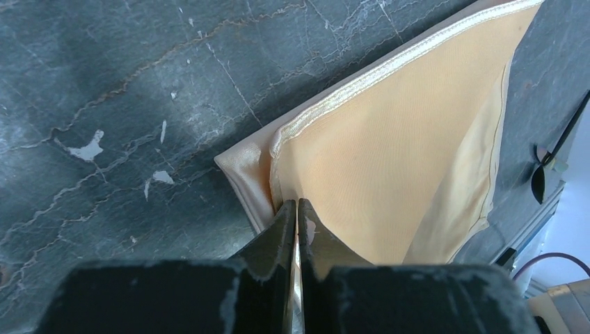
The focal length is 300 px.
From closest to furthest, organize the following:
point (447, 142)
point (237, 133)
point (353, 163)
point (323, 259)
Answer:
point (323, 259) < point (237, 133) < point (353, 163) < point (447, 142)

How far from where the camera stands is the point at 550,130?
39.1 cm

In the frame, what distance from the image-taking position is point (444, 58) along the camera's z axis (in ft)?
0.614

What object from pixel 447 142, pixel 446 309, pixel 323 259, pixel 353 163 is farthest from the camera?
pixel 447 142

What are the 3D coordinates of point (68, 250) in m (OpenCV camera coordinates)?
(-0.078, 0.028, 0.100)

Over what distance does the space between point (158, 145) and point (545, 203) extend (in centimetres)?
64.6

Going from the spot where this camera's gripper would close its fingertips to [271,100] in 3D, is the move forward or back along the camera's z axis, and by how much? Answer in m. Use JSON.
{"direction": "back", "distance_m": 0.023}

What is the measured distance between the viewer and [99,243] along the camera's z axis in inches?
4.15

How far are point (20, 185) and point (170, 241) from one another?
0.169 ft

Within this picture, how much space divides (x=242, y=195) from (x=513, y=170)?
0.357m

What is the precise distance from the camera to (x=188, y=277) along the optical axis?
0.107 feet

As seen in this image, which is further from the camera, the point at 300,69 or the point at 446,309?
the point at 300,69

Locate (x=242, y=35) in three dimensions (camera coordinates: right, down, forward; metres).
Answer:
(-0.021, -0.049, 0.110)

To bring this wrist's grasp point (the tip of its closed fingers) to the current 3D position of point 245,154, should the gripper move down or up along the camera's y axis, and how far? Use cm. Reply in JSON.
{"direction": "up", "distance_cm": 2.4}

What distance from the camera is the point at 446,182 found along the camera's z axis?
251mm

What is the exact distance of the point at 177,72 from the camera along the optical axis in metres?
0.101

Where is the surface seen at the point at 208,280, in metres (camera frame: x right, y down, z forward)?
(-0.010, 0.012, 0.032)

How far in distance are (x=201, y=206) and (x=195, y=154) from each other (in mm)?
23

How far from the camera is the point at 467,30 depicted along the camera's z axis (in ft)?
0.626

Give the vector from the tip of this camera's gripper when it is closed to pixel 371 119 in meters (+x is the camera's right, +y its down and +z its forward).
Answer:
(0.041, -0.045, 0.017)

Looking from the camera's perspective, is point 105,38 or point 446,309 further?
point 105,38

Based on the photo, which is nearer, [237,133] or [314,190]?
[237,133]

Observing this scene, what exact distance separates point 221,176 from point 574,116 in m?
0.530

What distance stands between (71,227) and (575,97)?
55.4 cm

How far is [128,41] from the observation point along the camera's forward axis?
0.296 feet

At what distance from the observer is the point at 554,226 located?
62.2 centimetres

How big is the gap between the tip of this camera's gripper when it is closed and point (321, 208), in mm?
21
